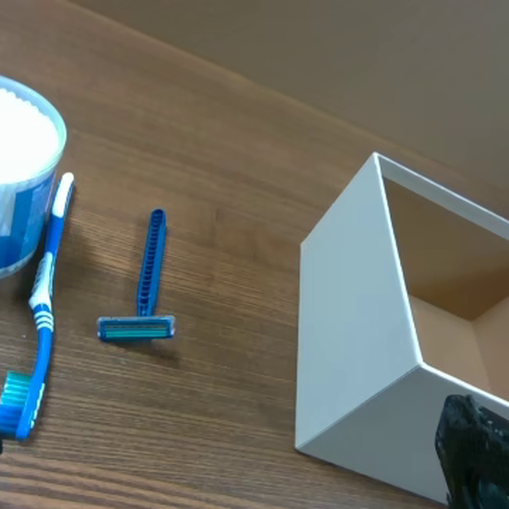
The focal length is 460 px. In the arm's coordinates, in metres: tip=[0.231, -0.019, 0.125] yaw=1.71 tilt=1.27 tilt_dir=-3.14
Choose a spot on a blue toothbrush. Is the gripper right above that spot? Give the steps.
Blue toothbrush: at (23, 390)
Going straight down, the gripper lands: below the picture
Offset right in the picture ≈ -0.042 m
Offset up in the picture ≈ 0.065 m
Picture right, in the arm's axes = (cos(yaw), sin(yaw)) = (cos(1.71), sin(1.71)) = (-0.139, 0.990)
Picture up, in the arm's axes = (-sin(yaw), cos(yaw)) = (-0.990, -0.139)
Move = offset right × picture right + offset up × picture up = -0.042 × (-0.139, 0.990) + 0.065 × (-0.990, -0.139) = (-0.059, -0.051) m
New position = tip + move = (0.231, -0.019) + (-0.059, -0.051) = (0.172, -0.070) m
Length of the move = √((-0.059)² + (-0.051)²) = 0.078 m
Lined up (within 0.02 m)? 0.078 ≥ 0.02, so no
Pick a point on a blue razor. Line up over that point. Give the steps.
Blue razor: at (142, 327)
Going straight down, the gripper lands: below the picture
Offset right in the picture ≈ 0.007 m
Offset up in the picture ≈ 0.110 m
Picture right, in the arm's axes = (cos(yaw), sin(yaw)) = (cos(1.71), sin(1.71)) = (-0.139, 0.990)
Picture up, in the arm's axes = (-sin(yaw), cos(yaw)) = (-0.990, -0.139)
Move = offset right × picture right + offset up × picture up = 0.007 × (-0.139, 0.990) + 0.110 × (-0.990, -0.139) = (-0.110, -0.008) m
New position = tip + move = (0.231, -0.019) + (-0.110, -0.008) = (0.121, -0.027) m
Length of the move = √((-0.110)² + (-0.008)²) = 0.110 m
Lined up before the move (within 0.02 m)? 0.110 ≥ 0.02, so no
